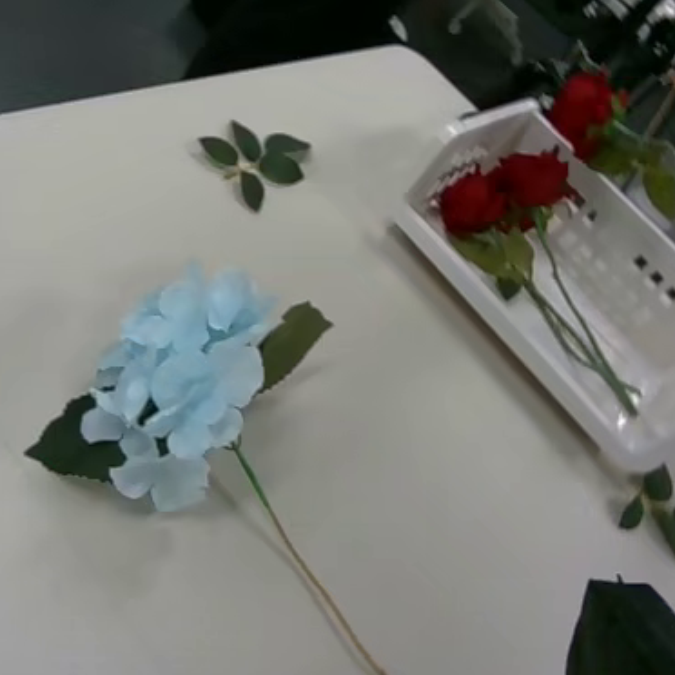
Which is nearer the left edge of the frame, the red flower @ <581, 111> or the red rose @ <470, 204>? The red rose.
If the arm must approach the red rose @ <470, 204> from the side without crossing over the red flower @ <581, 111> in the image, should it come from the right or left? Left.
